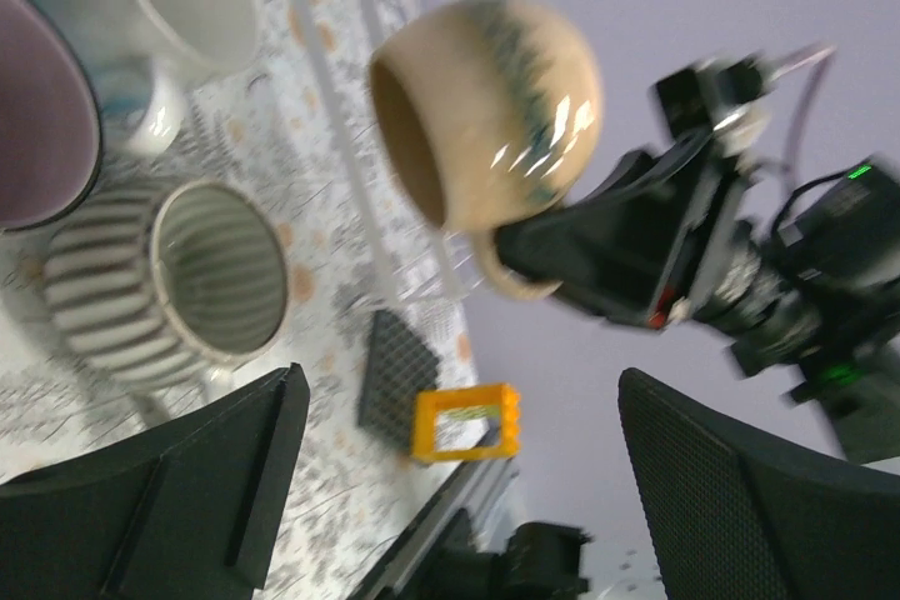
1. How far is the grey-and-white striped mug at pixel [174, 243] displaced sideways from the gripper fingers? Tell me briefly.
For the grey-and-white striped mug at pixel [174, 243]: 16.3 cm left.
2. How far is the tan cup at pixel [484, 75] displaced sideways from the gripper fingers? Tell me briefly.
For the tan cup at pixel [484, 75]: 0.9 cm right.
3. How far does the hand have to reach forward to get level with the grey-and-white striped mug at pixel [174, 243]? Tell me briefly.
13.9 cm ahead.
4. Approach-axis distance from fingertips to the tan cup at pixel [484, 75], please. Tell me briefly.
About 11.7 cm, forward only.
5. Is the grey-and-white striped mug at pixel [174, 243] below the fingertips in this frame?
No.
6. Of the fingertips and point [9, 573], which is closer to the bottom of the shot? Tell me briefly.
Point [9, 573] is nearer the bottom of the shot than the fingertips.
